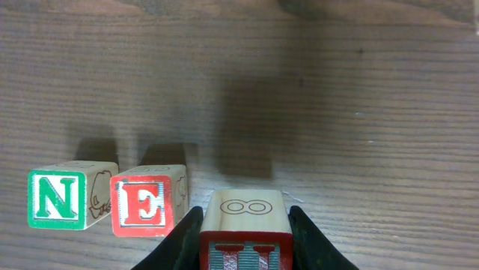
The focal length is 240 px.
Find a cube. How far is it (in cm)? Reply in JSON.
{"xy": [148, 188], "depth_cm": 11.6}
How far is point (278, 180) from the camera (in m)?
0.143
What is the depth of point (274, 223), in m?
0.080
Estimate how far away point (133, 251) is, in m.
0.149
